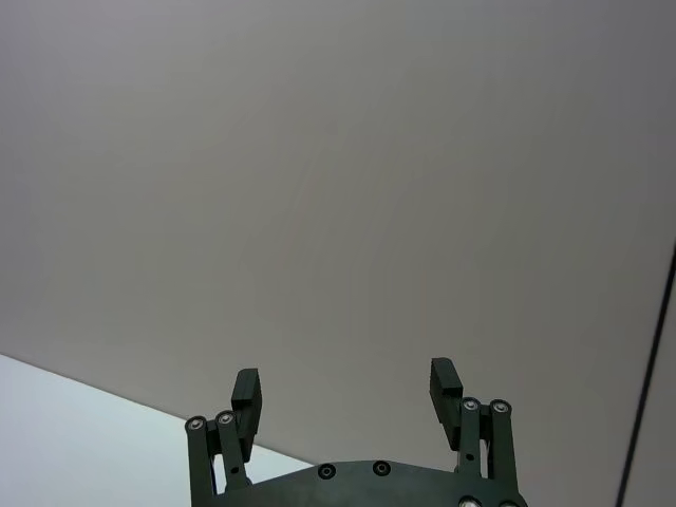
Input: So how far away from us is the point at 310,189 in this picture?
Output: About 0.390 m.
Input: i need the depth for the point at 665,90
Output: About 0.266 m.
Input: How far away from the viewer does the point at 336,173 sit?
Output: About 0.376 m.
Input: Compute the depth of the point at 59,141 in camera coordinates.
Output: About 0.505 m.
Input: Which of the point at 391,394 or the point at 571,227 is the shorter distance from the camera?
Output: The point at 571,227.
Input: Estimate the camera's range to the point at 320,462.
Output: About 0.451 m.
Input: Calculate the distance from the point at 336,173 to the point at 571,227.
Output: About 0.195 m.
